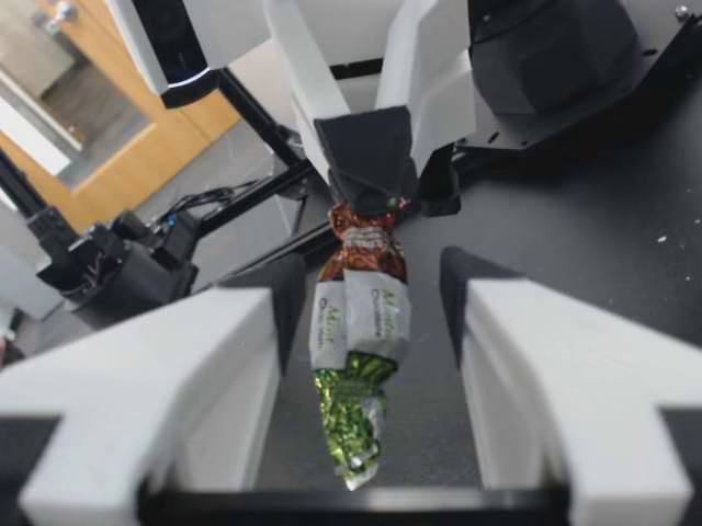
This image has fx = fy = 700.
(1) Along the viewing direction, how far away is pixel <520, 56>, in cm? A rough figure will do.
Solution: 58cm.
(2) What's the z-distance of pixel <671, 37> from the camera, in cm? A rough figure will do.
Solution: Somewhere near 55cm.
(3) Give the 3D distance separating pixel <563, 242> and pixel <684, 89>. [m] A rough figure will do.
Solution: roughly 0.16m
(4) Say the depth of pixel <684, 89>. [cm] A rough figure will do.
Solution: I'd estimate 53cm.
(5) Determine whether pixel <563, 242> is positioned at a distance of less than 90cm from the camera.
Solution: Yes.
